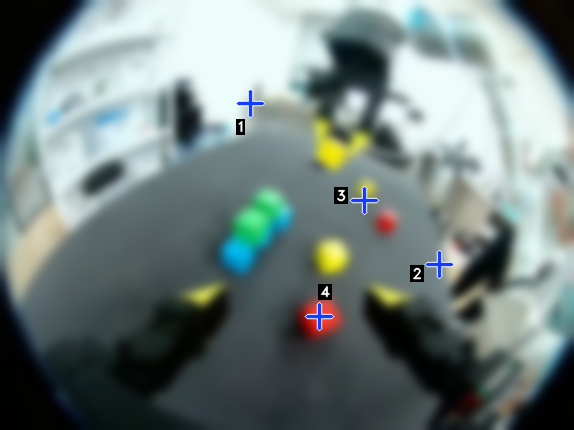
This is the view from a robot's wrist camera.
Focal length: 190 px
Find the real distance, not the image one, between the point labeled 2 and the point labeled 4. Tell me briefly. I get 296 mm.
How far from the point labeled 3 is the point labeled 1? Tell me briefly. 2851 mm or so.
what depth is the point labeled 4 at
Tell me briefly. 167 mm, roughly.
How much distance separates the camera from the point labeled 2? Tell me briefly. Looks like 295 mm.
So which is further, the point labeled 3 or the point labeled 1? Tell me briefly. It would be the point labeled 1.
